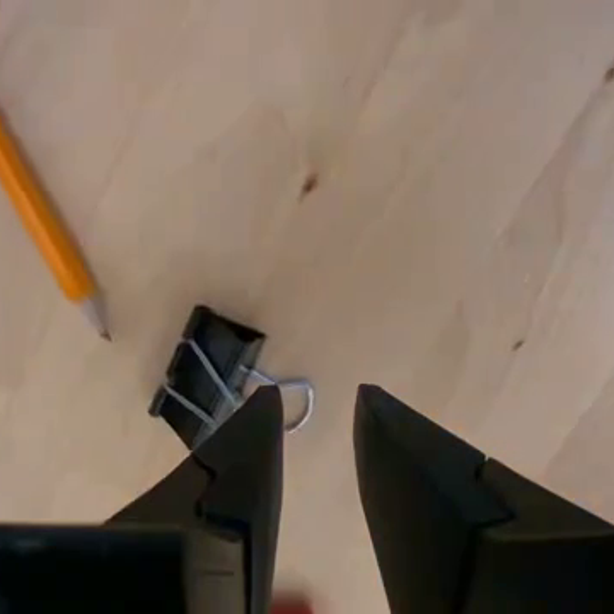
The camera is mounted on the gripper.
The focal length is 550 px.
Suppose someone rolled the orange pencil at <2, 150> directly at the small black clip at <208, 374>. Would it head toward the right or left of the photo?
right
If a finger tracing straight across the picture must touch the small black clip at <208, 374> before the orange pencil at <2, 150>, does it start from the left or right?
right
